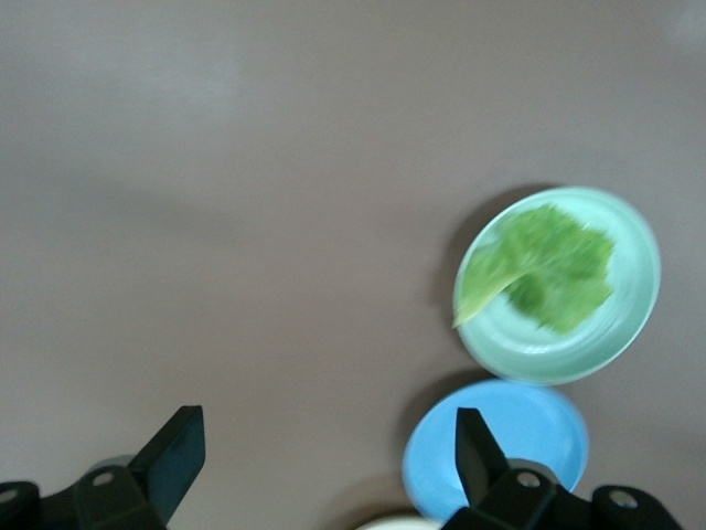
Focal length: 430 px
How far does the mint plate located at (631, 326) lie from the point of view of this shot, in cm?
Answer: 43.3 centimeters
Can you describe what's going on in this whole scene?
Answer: A green leaf that looks like lettuce rests on a mint-coloured plate on a plain greyish surface. Below it is a blue dish, with the edge of a pale one just visible at the bottom of the picture. Two black gripper fingers reach in from the bottom, one of them partly covering the blue dish.
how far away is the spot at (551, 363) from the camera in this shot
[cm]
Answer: 44.6 centimeters
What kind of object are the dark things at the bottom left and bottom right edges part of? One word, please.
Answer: Gripper
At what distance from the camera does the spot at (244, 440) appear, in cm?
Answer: 47.7 centimeters
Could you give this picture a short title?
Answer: Tableware on a Plain Surface
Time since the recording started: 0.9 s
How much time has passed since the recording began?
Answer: The recording started 0.9 seconds ago.
